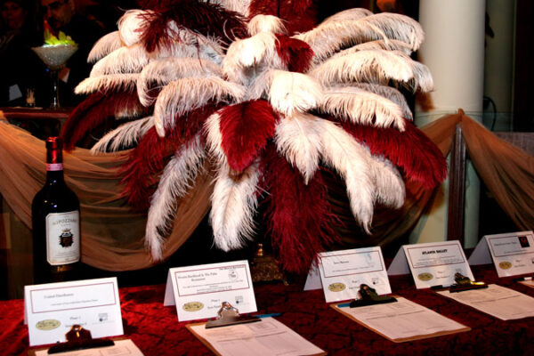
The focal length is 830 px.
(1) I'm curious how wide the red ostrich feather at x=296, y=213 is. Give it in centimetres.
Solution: 14.6 cm.
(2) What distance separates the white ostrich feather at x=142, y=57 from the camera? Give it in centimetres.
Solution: 207.0 cm.
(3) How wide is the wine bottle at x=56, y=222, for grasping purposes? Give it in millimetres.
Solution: 104 mm.
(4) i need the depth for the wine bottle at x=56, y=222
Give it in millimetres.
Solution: 1846 mm.
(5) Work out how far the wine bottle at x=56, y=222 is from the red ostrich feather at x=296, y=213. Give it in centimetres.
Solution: 54.2 cm.
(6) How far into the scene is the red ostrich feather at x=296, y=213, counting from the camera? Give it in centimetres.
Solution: 190.9 cm.
